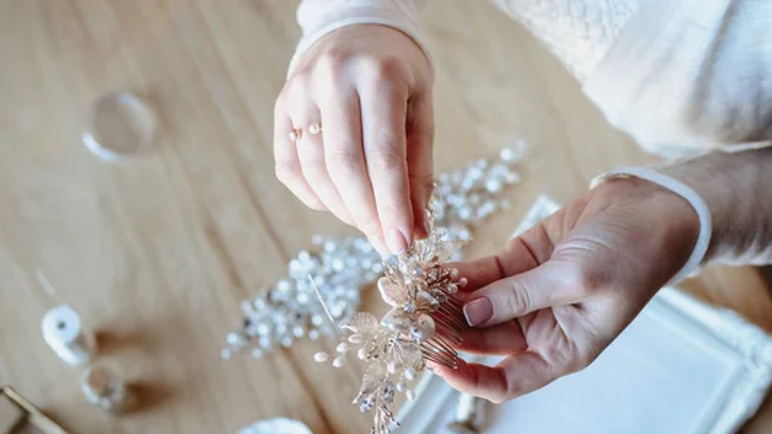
Work out how far the crystal hairpiece at (363, 261) is from the camera's viewpoint. (in cm) -> 64.3 centimeters
Figure out whether the small glass jar at (119, 127) or the beaded hair comb is nearer the camera. -> the beaded hair comb
How far does the camera sit from the white thread spool at (68, 336) in cm? -> 59.8 centimeters
